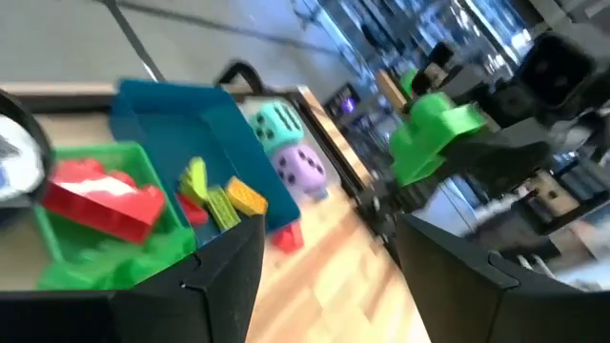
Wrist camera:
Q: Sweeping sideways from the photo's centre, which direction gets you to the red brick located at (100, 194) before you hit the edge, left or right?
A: Left
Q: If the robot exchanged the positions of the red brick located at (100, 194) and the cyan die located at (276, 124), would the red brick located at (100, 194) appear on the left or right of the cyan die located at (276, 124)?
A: Right
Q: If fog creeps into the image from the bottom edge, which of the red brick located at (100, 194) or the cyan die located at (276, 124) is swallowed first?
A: The red brick
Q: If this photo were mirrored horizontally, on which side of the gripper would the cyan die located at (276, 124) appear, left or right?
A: Right
